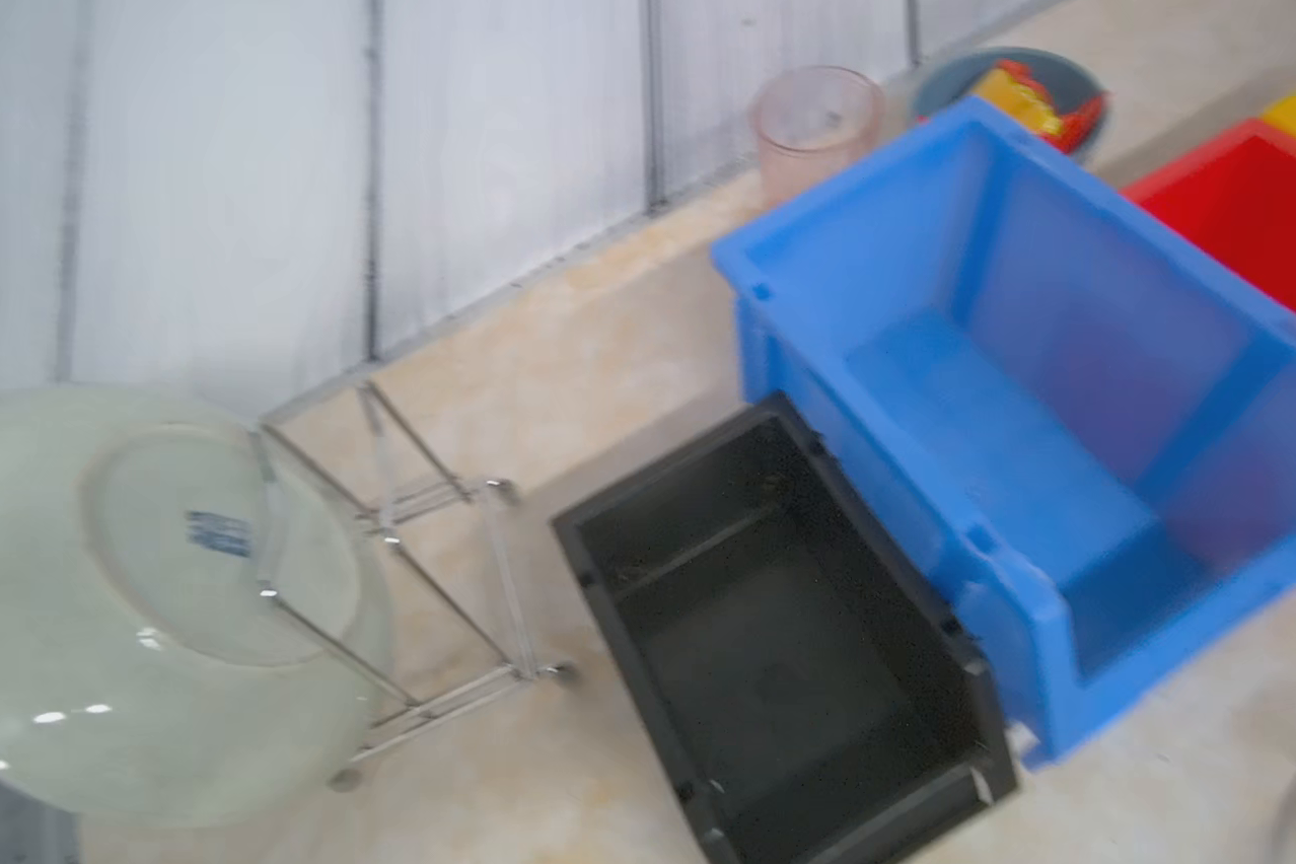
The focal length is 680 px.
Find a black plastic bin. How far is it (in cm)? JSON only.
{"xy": [805, 673], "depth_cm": 31.8}
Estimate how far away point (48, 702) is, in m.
0.19
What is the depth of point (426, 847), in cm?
31.3
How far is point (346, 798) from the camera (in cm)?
32.7
